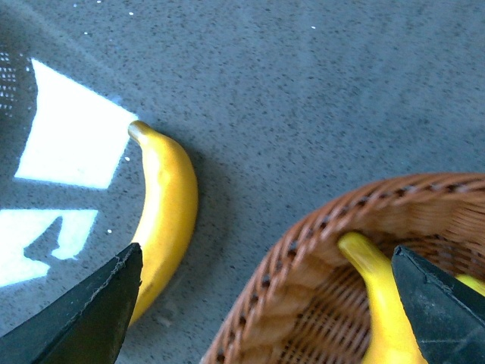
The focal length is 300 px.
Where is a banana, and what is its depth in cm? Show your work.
Position in the image: (167, 220)
Edge pixels: (139, 222), (195, 222)
Apparent size = 195 - 139 = 56 px
True size ≈ 4.2 cm
Distance = focal length * true size / apparent size = 300 * 4.2 / 56 = 22.5 cm
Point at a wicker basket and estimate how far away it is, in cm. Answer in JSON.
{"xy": [300, 311], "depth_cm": 21.9}
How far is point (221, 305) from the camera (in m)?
0.247
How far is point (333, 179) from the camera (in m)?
0.237
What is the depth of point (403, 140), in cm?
23.0
